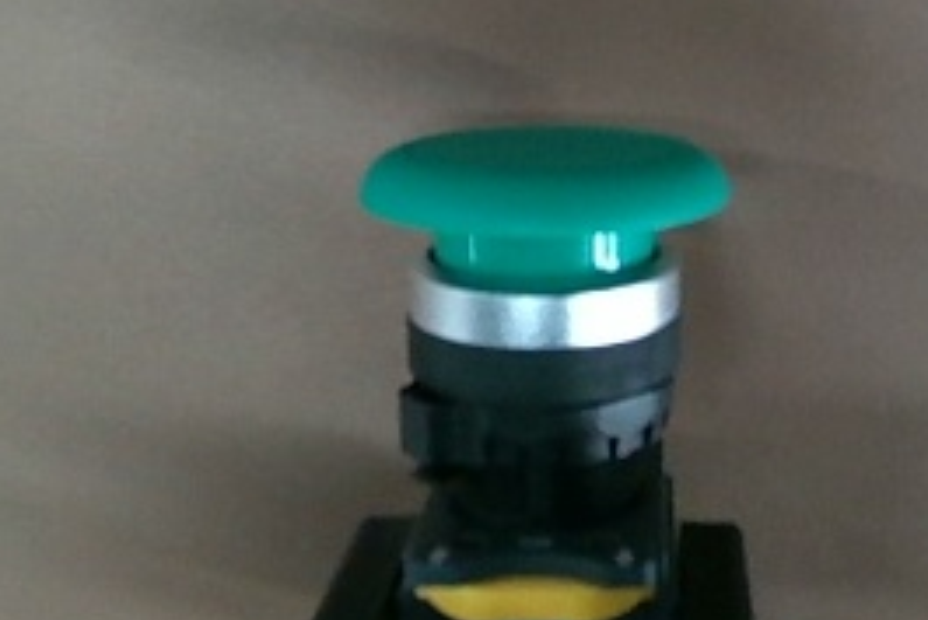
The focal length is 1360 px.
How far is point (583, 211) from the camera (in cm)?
13.6
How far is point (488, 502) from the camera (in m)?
0.14
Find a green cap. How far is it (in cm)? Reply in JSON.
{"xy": [541, 187], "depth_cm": 13.7}
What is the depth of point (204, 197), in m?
0.18
